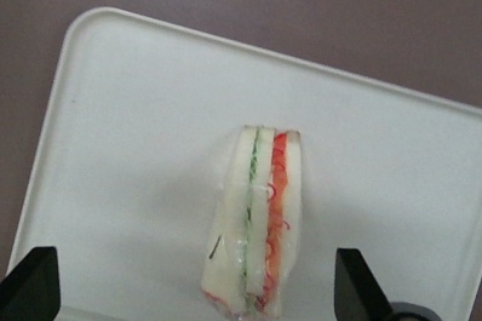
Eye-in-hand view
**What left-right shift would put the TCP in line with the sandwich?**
1.2 inches right, more or less.

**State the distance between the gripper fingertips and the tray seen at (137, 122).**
It's 9.2 inches.

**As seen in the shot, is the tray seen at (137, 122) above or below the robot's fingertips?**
In the shot, the tray seen at (137, 122) is above the robot's fingertips.

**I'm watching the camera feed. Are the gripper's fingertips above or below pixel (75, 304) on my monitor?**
In the photo, the gripper's fingertips are above pixel (75, 304).

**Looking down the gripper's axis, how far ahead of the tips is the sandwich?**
Something like 6.9 inches.

